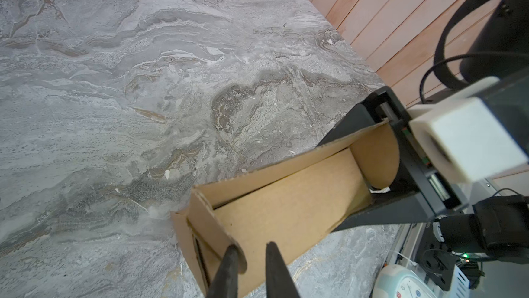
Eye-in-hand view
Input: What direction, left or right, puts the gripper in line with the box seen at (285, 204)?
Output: The answer is right.
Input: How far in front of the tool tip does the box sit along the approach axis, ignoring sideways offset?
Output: Something like 3.7 cm.
